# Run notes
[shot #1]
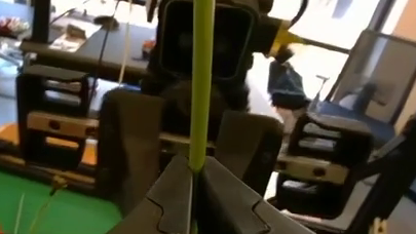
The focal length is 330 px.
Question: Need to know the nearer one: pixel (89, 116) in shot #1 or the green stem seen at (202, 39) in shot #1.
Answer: green stem seen at (202, 39) in shot #1

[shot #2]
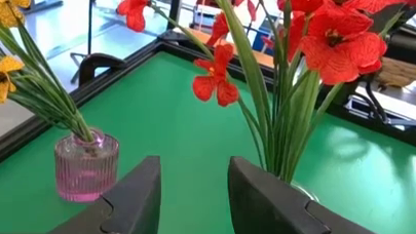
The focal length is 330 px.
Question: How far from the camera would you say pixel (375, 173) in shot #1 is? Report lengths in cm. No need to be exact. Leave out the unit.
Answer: 57

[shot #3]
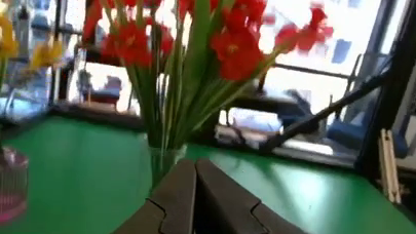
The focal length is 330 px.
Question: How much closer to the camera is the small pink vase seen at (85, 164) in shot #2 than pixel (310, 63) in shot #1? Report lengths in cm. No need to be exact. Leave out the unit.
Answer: 333

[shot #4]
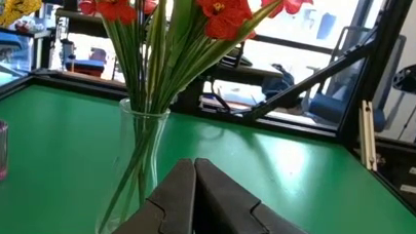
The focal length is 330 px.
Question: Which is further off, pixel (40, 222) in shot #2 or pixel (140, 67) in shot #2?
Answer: pixel (140, 67) in shot #2

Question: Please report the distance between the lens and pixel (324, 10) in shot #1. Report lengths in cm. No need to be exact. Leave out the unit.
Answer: 349

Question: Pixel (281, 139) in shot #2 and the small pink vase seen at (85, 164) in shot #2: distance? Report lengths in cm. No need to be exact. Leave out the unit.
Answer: 20

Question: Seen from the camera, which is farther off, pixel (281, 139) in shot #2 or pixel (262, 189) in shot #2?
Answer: pixel (281, 139) in shot #2

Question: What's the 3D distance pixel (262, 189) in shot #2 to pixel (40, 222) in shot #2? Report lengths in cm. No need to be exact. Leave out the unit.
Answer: 33

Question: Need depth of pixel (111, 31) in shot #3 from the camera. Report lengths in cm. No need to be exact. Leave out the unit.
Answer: 26

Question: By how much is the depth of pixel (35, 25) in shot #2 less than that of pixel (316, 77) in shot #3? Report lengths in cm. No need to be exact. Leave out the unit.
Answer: 117

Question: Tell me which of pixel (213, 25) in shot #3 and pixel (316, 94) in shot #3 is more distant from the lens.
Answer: pixel (316, 94) in shot #3

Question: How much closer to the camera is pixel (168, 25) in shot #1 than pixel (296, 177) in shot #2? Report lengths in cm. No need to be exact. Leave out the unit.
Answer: 34

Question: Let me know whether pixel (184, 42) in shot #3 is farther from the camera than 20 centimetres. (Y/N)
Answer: Y

